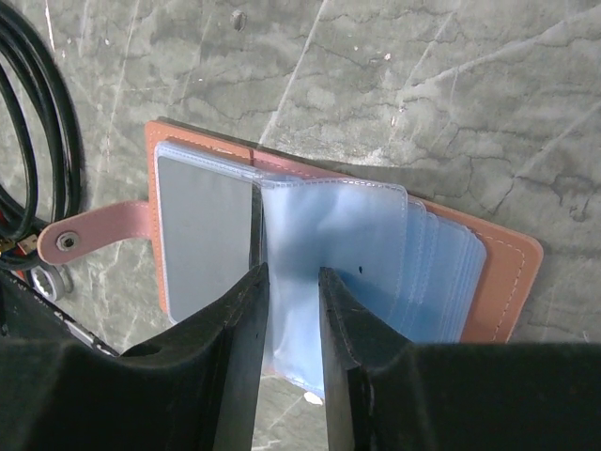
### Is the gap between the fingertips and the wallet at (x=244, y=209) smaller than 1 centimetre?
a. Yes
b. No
b.

